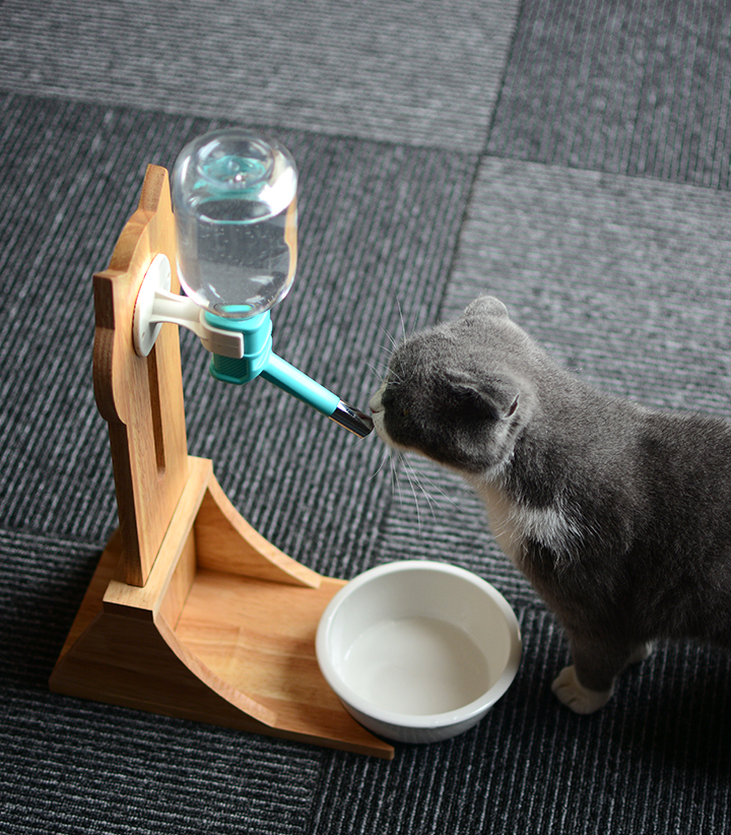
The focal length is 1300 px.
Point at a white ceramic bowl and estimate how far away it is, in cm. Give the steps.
Pixel: (417, 650)
Opposite edges: (316, 646), (519, 652)
Span in the image = sqrt((519 - 316)^2 + (652 - 646)^2) = 203 px
True span ≈ 13.2 cm
Distance from the camera = focal length * true span / span in the image = 1300 * 13.2 / 203 = 84.5 cm
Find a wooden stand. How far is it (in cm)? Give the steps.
Pixel: (189, 552)
Opposite edges: (148, 170), (238, 726)
Span in the image = sqrt((238 - 148)^2 + (726 - 170)^2) = 563 px
True span ≈ 35.2 cm
Distance from the camera = focal length * true span / span in the image = 1300 * 35.2 / 563 = 81.3 cm
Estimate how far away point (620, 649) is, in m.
0.786
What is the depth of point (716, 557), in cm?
73.6
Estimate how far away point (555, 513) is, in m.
0.738
